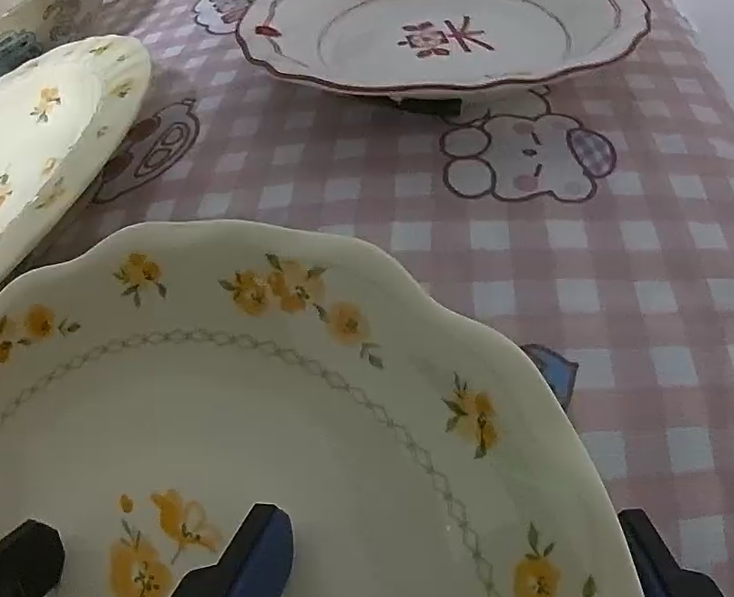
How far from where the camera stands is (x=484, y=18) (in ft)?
0.814

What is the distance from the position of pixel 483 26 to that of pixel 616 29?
0.072 meters

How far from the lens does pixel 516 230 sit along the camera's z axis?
0.169m

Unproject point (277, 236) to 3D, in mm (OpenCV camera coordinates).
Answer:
(-22, -15, 134)

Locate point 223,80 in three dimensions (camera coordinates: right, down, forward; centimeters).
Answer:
(-7.3, -10.8, 25.8)

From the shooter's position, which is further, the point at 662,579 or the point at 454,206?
the point at 454,206

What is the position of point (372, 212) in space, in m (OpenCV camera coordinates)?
(0.002, -0.028, 0.183)

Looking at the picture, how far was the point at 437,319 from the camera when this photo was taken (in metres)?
0.114

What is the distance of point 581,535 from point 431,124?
16.4 cm

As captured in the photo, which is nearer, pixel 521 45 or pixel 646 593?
pixel 646 593

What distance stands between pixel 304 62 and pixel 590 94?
0.116 meters

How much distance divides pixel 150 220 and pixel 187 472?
0.109 metres

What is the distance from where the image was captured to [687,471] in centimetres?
11.6

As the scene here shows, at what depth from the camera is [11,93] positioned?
0.262m

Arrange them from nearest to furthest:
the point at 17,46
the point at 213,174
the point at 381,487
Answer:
the point at 381,487
the point at 213,174
the point at 17,46

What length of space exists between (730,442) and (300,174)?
0.164 meters

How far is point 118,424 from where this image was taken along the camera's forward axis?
0.140 m

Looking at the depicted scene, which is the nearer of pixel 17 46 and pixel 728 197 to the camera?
pixel 728 197

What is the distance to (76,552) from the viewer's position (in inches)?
4.90

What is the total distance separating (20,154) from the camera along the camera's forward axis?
250 mm

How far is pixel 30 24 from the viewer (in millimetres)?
264

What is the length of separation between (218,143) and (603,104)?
157mm

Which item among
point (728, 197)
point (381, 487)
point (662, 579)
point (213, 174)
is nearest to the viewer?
point (662, 579)
